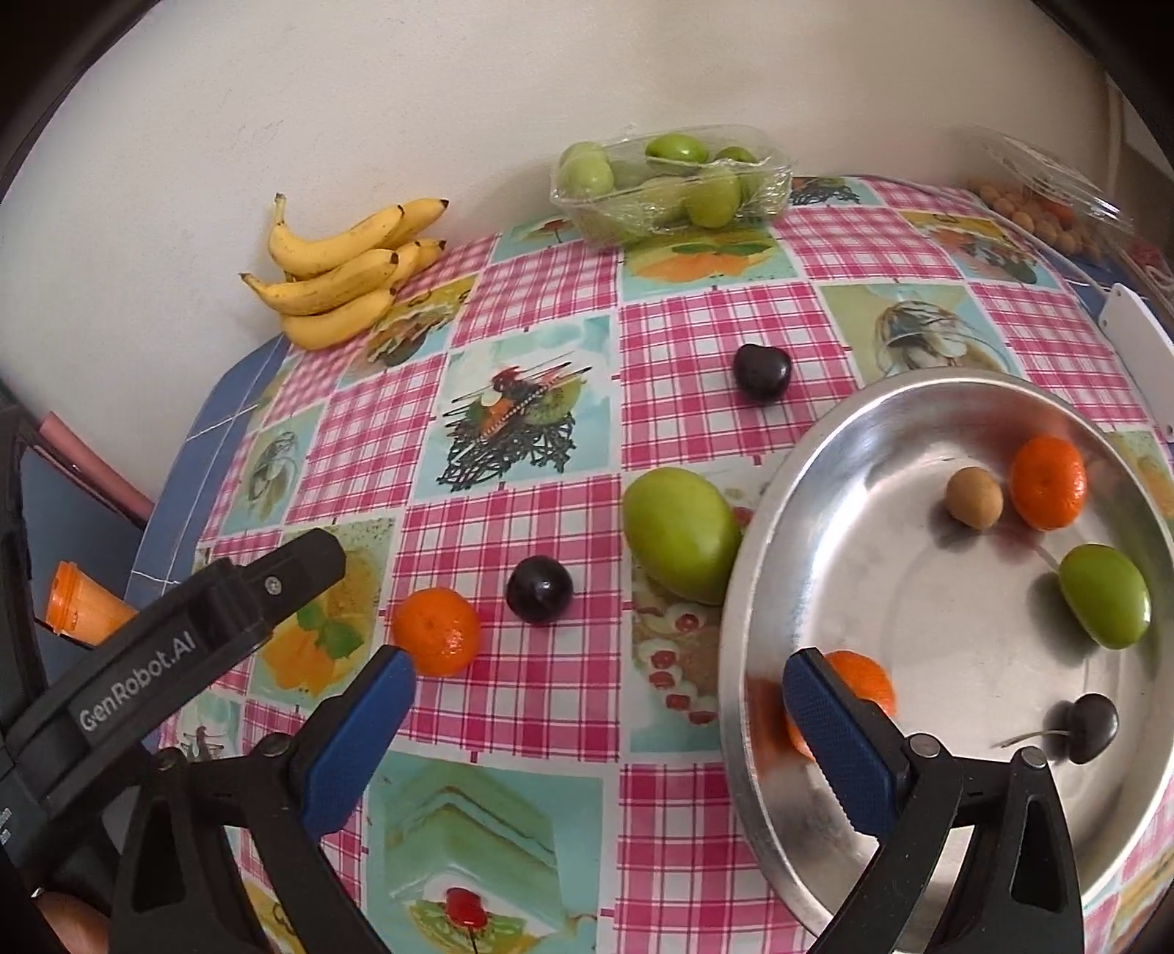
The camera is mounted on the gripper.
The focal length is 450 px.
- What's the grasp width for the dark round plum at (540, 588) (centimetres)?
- 2.5 cm
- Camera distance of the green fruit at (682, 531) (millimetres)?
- 148 mm
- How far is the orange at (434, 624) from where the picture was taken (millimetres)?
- 164 mm
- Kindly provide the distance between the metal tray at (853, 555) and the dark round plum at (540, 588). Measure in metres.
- 0.122 m
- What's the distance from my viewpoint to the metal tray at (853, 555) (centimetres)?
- 15.4 cm
